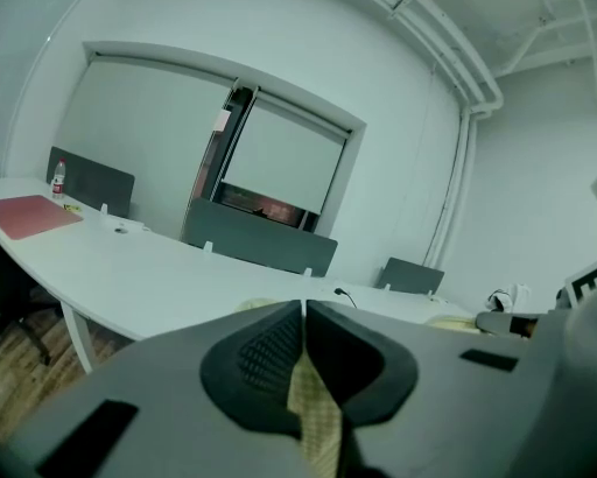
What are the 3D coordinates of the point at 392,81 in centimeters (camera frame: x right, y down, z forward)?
(68.5, -112.3, 87.3)

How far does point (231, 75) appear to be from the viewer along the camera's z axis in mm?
747

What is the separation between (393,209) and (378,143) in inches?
18.26

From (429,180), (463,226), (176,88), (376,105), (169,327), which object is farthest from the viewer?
(463,226)

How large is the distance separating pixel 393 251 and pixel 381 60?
1.448m

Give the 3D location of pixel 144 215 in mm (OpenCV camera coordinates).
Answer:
(-931, -116, 862)

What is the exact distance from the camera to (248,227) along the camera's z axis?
84.7 centimetres

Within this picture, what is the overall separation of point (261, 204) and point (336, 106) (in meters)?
0.802

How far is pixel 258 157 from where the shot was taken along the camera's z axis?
99.5cm

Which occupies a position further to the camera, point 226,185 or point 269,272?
point 226,185

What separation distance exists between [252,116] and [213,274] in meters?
0.930

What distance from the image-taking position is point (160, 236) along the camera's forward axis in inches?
30.25

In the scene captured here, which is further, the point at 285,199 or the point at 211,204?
the point at 285,199

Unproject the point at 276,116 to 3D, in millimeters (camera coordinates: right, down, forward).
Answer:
(-142, -771, 944)

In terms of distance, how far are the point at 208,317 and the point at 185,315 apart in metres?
0.060

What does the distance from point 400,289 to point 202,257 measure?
1330 millimetres

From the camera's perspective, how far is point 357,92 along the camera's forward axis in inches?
33.38

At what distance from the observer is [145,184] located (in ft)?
2.681

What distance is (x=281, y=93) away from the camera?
0.853 meters

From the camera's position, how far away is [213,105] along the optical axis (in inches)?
31.29

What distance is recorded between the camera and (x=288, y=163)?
1051 millimetres

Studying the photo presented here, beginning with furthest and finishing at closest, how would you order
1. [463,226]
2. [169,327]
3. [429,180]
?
[463,226] → [429,180] → [169,327]
